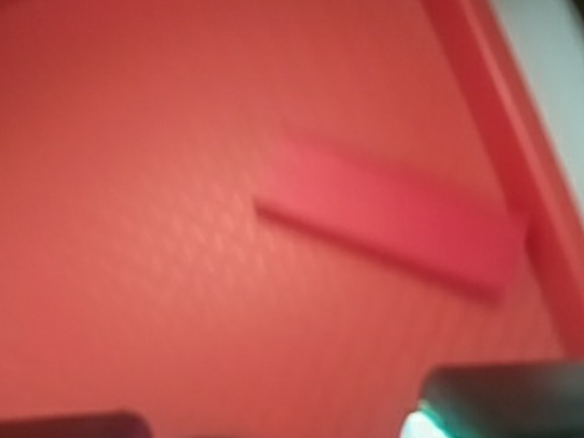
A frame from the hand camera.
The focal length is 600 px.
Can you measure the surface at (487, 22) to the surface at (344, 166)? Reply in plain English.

Around 7.3 cm.

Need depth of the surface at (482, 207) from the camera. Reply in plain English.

Roughly 19.8 cm.

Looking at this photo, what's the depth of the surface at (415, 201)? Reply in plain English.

Its depth is about 19.8 cm.

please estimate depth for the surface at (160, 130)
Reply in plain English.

Looks like 21.5 cm.

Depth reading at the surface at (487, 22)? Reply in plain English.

20.8 cm.

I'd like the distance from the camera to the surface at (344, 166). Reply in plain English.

Depth: 19.9 cm.

